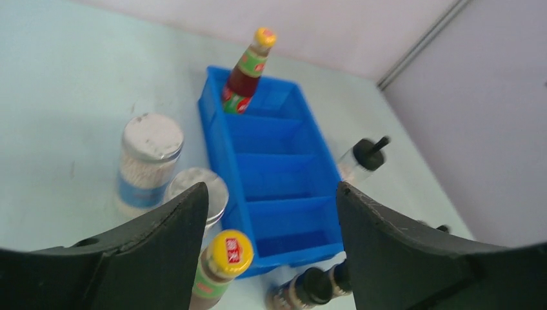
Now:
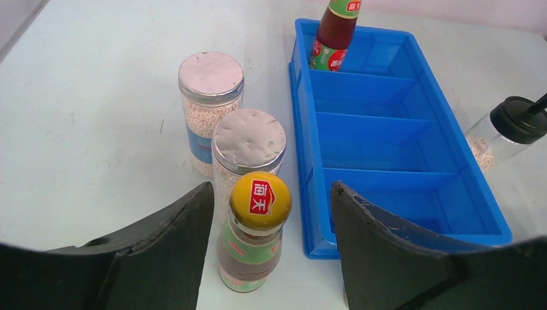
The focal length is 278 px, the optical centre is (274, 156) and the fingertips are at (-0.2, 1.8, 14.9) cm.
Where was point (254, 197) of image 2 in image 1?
[229, 252]
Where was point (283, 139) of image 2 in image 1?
[225, 192]
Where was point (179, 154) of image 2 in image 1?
[98, 198]
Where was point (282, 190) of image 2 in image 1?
[245, 242]
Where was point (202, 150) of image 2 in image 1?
[136, 198]
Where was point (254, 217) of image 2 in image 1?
[231, 266]
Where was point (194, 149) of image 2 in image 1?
[126, 197]
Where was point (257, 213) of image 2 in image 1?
[233, 262]
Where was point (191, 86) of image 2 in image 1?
[139, 148]
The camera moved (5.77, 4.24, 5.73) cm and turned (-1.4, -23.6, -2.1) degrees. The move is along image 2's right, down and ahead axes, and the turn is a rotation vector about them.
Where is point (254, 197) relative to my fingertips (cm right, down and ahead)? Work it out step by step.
In image 1: (229, 252)
Lens distortion: small
Without the rotation = (229, 252) rotated by (1.4, 23.6, 2.1) degrees = (342, 246)
Parallax in x = 342 - 254 = 88 px
Pixels from centre = 342 - 274 = 68 px
Depth = (focal length * move right - pixels from centre * move ahead) / parallax = (278 * 5.77 - 68 * 5.73) / 88 = (1604.06 - 389.64) / 88 = 1214.42 / 88 = 13.8 cm
Right of the camera = (x - centre x) * depth / focal length = (254 - 274) * 13.8 / 278 = -1.0 cm
Down from the camera = (y - centre y) * depth / focal length = (197 - 156) * 13.8 / 278 = 2.0 cm
Offset = (right, down, depth) - fingertips = (-1.0, 2.0, 13.8) - (-0.2, 1.8, 14.9) = (-0.8, 0.2, -1.1) cm
Is that point where the fingertips would close? yes
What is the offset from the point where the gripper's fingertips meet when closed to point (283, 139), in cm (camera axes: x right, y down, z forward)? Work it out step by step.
In image 1: (225, 192)
Lens distortion: small
Without the rotation = (225, 192) rotated by (1.4, 23.6, 2.1) degrees = (340, 186)
Parallax in x = 340 - 283 = 57 px
Pixels from centre = 340 - 274 = 66 px
Depth = (focal length * move right - pixels from centre * move ahead) / parallax = (278 * 5.77 - 66 * 5.73) / 57 = (1604.06 - 378.18) / 57 = 1225.88 / 57 = 21.5 cm
Right of the camera = (x - centre x) * depth / focal length = (283 - 274) * 21.5 / 278 = 0.7 cm
Down from the camera = (y - centre y) * depth / focal length = (139 - 156) * 21.5 / 278 = -1.3 cm
Offset = (right, down, depth) - fingertips = (0.7, -1.3, 21.5) - (-0.2, 1.8, 14.9) = (0.9, -3.1, 6.6) cm
Is that point where the fingertips would close? no
